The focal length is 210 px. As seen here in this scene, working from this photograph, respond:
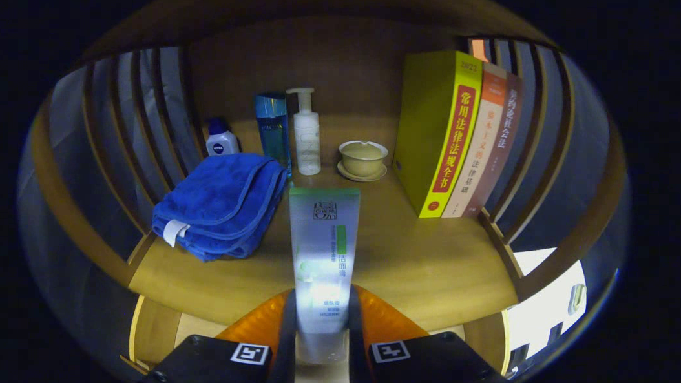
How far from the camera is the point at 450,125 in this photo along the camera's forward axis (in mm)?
213

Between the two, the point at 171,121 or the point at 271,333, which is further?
the point at 171,121

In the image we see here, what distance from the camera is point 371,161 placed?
0.345 metres

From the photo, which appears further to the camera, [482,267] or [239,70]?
[239,70]

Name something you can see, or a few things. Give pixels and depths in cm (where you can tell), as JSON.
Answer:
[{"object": "saucer", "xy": [357, 178], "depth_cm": 37.3}, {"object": "pump bottle", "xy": [305, 132], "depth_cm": 35.1}, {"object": "small white bottle", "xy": [221, 140], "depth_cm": 35.8}, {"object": "folded blue towel", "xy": [221, 202], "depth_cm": 22.8}, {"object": "open drawer", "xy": [163, 335]}, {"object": "translucent tube", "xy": [323, 258], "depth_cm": 10.9}]

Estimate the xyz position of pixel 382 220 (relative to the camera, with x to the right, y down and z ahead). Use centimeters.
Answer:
(6.1, 4.7, 29.8)

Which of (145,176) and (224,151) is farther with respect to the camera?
(224,151)

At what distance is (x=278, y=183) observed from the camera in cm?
29.0

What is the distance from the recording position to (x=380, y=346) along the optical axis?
0.059m

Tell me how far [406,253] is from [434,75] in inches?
10.51

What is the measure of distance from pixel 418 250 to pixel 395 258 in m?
0.035

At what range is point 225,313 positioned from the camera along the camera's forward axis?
0.538ft

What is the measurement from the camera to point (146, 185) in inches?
8.85

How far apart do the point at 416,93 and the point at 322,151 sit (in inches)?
8.73

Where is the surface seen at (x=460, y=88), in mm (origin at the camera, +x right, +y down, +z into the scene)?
(136, -134, 182)

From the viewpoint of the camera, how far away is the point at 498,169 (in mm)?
246

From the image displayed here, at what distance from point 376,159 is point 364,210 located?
9.9 cm

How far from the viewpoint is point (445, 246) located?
25.6 centimetres
